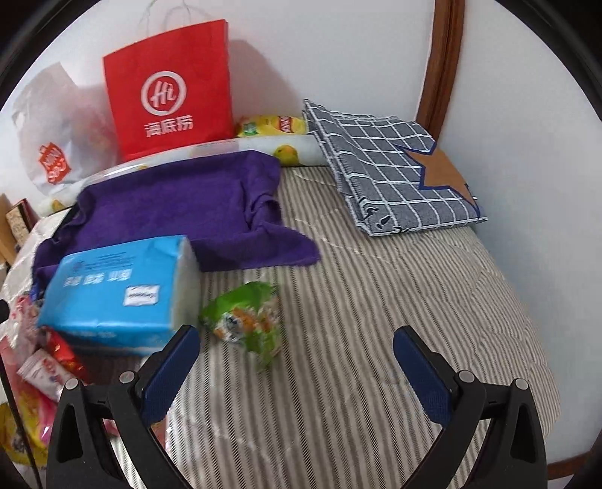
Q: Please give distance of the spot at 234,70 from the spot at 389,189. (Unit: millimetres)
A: 386mm
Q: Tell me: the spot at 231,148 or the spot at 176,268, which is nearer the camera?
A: the spot at 176,268
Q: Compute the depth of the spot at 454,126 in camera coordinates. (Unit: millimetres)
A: 383mm
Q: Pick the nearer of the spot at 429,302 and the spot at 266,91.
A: the spot at 429,302
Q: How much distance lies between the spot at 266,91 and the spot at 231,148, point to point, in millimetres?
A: 188mm
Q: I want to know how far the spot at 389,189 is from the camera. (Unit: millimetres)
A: 283mm
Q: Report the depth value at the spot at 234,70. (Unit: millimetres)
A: 335mm
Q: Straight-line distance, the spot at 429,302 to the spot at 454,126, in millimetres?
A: 466mm
